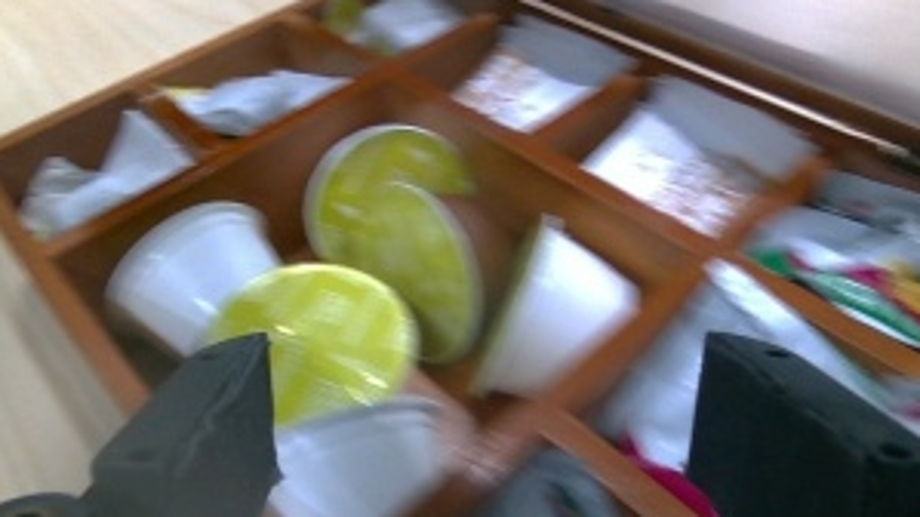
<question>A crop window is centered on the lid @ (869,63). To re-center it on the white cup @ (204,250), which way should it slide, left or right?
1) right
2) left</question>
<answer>2) left</answer>
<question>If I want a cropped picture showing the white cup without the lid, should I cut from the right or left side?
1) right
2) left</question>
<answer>1) right</answer>
